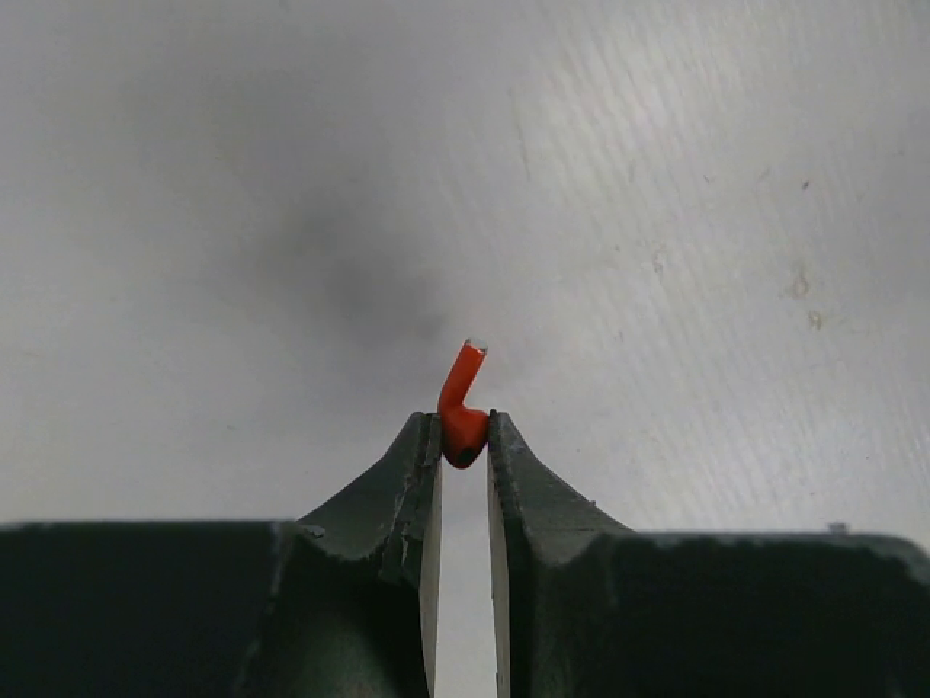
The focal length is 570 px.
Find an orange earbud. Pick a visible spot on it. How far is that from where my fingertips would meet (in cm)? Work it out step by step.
Where the fingertips would meet: at (465, 424), depth ≈ 14.9 cm
Orange earbud: at (462, 422), depth ≈ 13.8 cm
Forward = object depth - fingertip depth = 13.8 - 14.9 = -1.1 cm
Right of the fingertips ≈ -0.1 cm
Down from the fingertips ≈ -0.2 cm
Distance = √(forward² + right² + down²) = √((-1.1)² + (-0.1)² + (-0.2)²) = 1.1 cm
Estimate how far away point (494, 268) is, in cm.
16.2
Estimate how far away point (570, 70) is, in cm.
14.2
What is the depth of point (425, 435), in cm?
12.2
